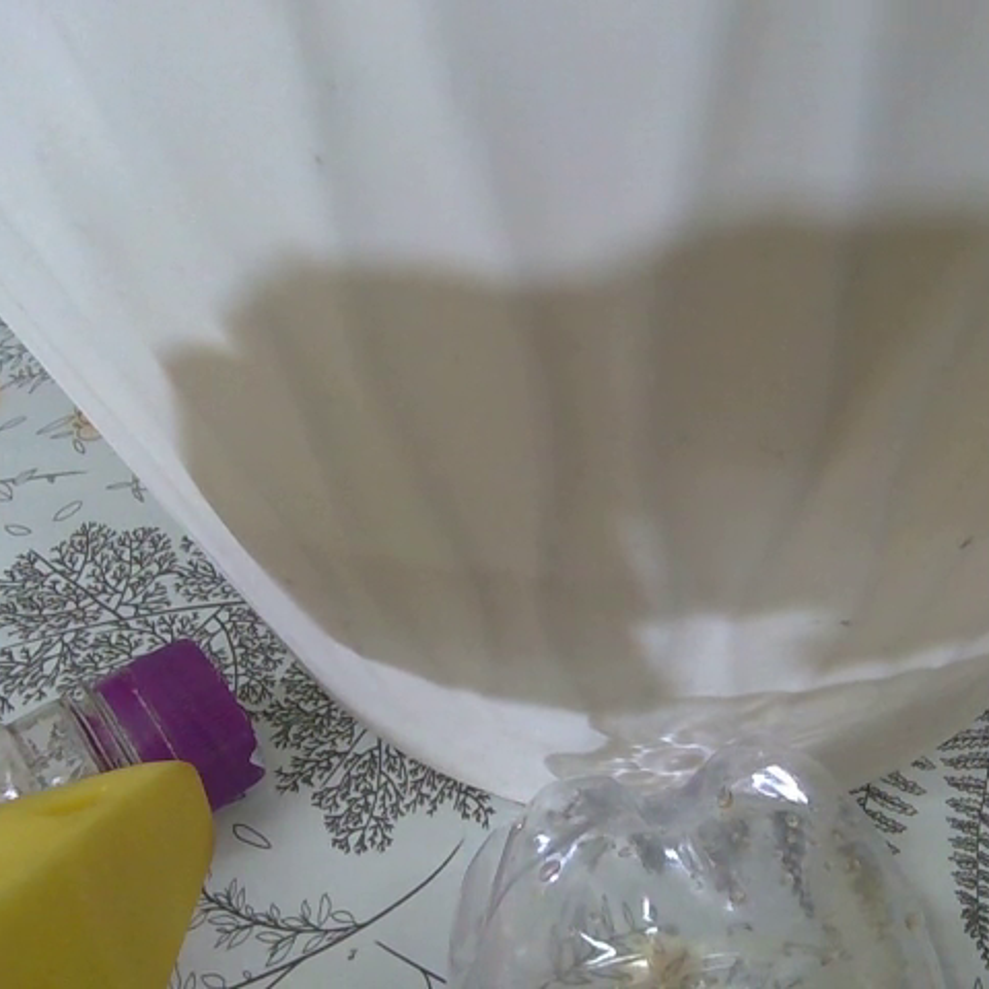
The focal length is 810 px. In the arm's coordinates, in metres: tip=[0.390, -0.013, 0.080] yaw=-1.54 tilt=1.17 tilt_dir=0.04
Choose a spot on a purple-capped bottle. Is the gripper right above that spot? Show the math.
Purple-capped bottle: at (161, 711)
Going straight down, the gripper lands at: (616, 939)
Gap right in the image ≈ -0.077 m
Gap up in the image ≈ 0.029 m
Image right, in the arm's axes = (cos(yaw), sin(yaw)) = (cos(-1.54), sin(-1.54)) = (0.031, -1.000)
Image up, in the arm's axes = (-sin(yaw), cos(yaw)) = (1.000, 0.031)
Move = gap right × image right + gap up × image up = -0.077 × (0.031, -1.000) + 0.029 × (1.000, 0.031) = (0.027, 0.078) m
Target = tip + move = (0.390, -0.013) + (0.027, 0.078) = (0.417, 0.065) m
Distance to move = √(0.027² + 0.078²) = 0.083 m
Lined up (within 0.02 m)? 0.083 ≥ 0.02, so no
